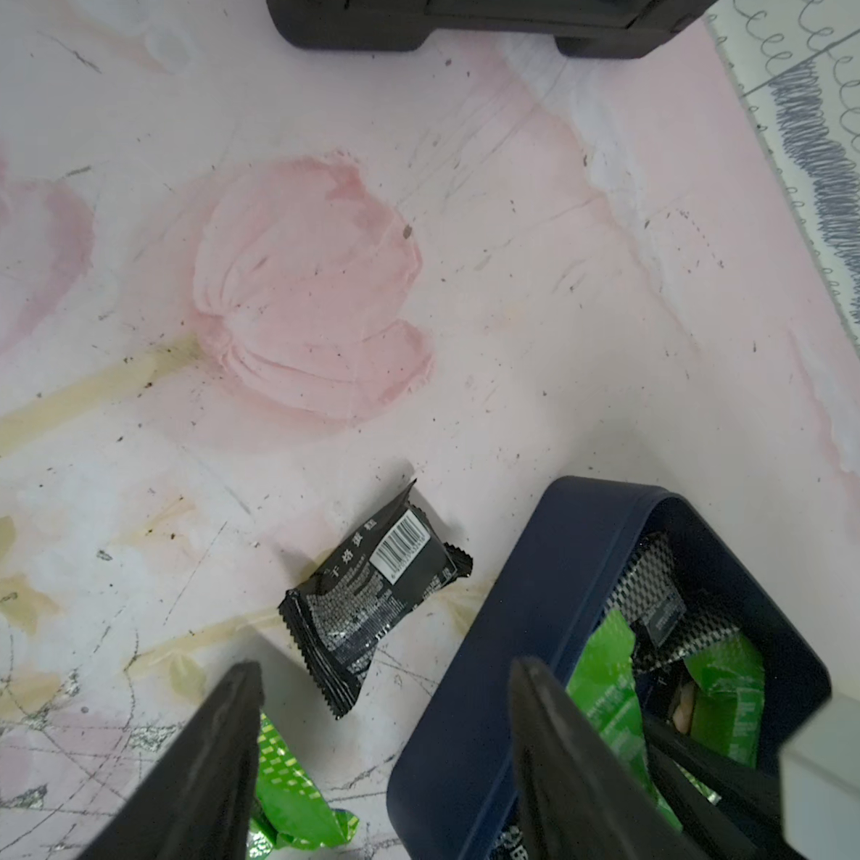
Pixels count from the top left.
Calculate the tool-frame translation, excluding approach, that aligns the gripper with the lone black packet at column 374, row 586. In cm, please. left by 0.5; down by 5.6
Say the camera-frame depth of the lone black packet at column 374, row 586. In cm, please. 19.3
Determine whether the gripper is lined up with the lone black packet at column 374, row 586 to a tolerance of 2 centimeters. No
